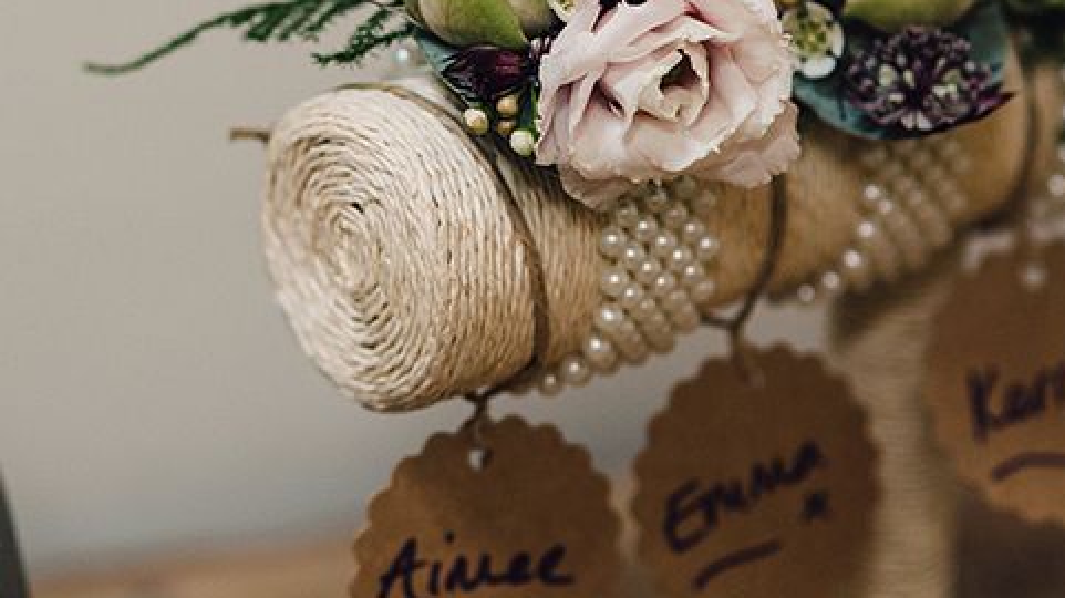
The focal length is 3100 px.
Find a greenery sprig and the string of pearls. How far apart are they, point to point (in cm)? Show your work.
Greenery sprig: pixel (293, 27), depth ≈ 61.4 cm
String of pearls: pixel (645, 280), depth ≈ 61.6 cm
Gap across the image ≈ 8.6 cm
Depth gap = 61.6 − 61.4 = 0.2 cm
Straight-line distance = √(gap across the image² + depth gap²) = √(8.6² + 0.2²) = 8.6 cm
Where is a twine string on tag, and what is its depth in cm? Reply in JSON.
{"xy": [760, 280], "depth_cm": 64.3}
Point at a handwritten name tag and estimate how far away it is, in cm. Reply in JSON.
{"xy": [486, 565], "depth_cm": 62.9}
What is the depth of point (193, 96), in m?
0.825
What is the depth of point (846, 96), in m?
0.630
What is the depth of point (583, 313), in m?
0.609
